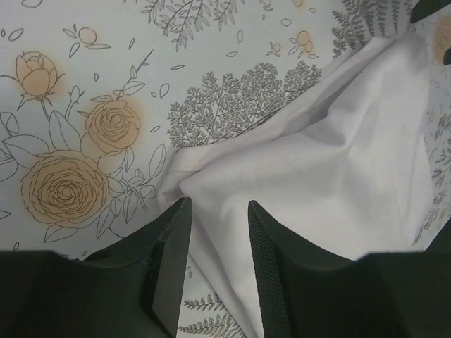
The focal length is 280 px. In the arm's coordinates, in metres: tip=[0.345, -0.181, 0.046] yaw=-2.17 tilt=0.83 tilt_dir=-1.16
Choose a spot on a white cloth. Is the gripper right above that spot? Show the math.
White cloth: at (343, 179)
Going straight down, the gripper lands at: (206, 199)
Gap right in the image ≈ 0.104 m
Gap up in the image ≈ 0.002 m
Image right, in the arm's axes = (cos(yaw), sin(yaw)) = (cos(-2.17), sin(-2.17)) = (-0.564, -0.826)
Image up, in the arm's axes = (-sin(yaw), cos(yaw)) = (0.826, -0.564)
Move = gap right · image right + gap up · image up = 0.104 · (-0.564, -0.826) + 0.002 · (0.826, -0.564) = (-0.057, -0.087) m
New position = tip + move = (0.345, -0.181) + (-0.057, -0.087) = (0.288, -0.268) m
Distance to move = √((-0.057)² + (-0.087)²) = 0.104 m
Lined up (within 0.02 m)? 0.104 ≥ 0.02, so no
